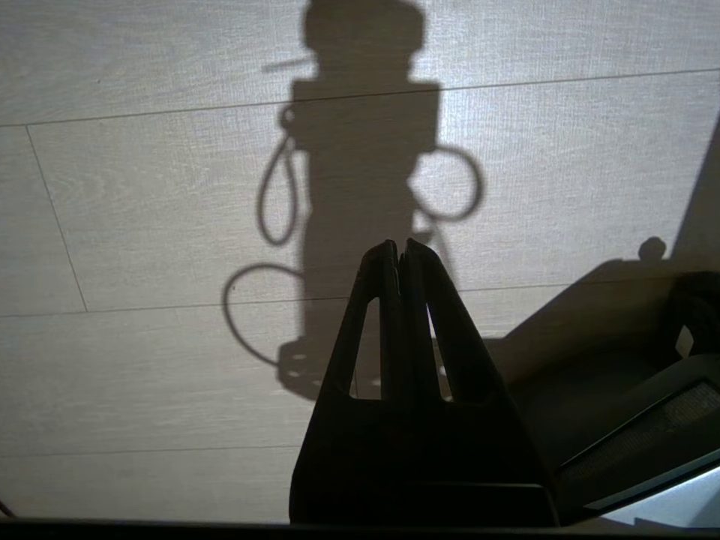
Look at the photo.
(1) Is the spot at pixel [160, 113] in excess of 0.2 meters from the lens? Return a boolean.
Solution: true
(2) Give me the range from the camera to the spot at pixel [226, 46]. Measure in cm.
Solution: 41.8 centimeters
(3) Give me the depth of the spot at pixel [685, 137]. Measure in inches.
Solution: 17.4 inches
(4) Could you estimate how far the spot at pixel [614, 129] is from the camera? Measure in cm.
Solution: 43.9 centimeters
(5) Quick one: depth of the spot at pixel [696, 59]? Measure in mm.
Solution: 416 millimeters
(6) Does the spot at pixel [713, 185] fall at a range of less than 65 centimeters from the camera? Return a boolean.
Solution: true
